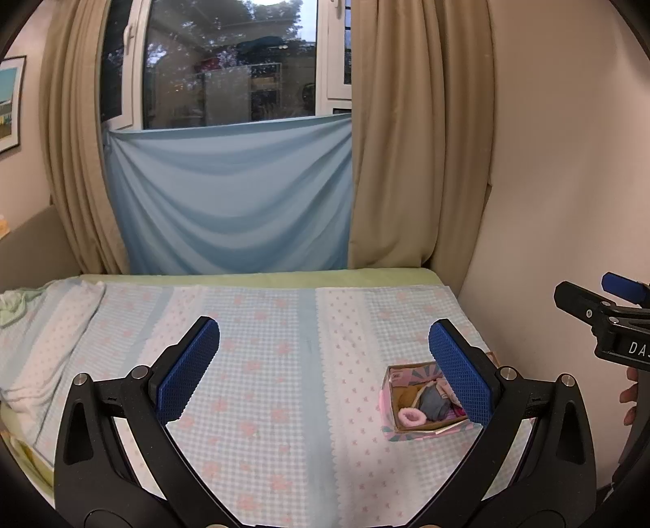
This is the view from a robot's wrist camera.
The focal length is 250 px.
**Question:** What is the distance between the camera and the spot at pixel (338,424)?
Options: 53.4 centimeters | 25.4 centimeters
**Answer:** 53.4 centimeters

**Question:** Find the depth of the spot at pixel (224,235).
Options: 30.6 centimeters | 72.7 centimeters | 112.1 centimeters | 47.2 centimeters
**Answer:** 112.1 centimeters

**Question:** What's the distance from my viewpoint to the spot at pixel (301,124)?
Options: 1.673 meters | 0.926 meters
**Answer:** 0.926 meters

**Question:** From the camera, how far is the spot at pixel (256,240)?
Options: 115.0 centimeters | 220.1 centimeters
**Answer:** 115.0 centimeters

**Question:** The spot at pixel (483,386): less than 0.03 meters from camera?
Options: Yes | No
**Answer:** No

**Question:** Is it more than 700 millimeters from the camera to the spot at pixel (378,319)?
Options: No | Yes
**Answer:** Yes

